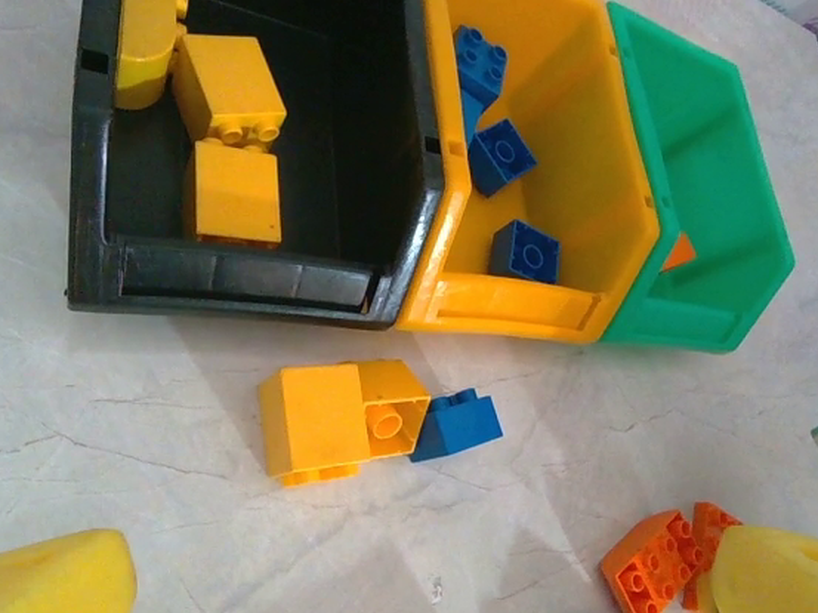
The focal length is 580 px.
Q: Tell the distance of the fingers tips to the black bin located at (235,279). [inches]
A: 5.7 inches
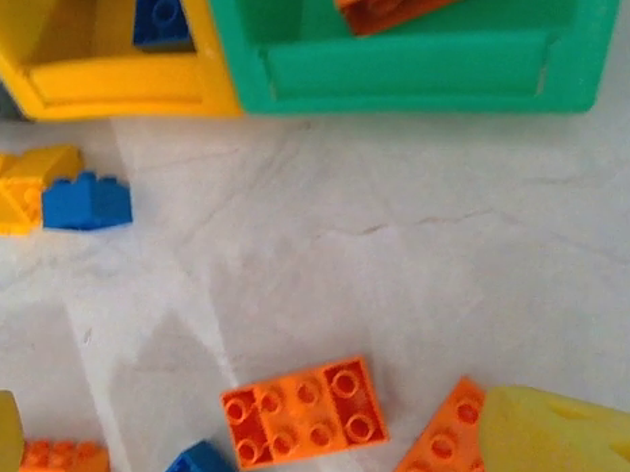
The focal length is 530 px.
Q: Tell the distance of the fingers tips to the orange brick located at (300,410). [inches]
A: 4.8 inches
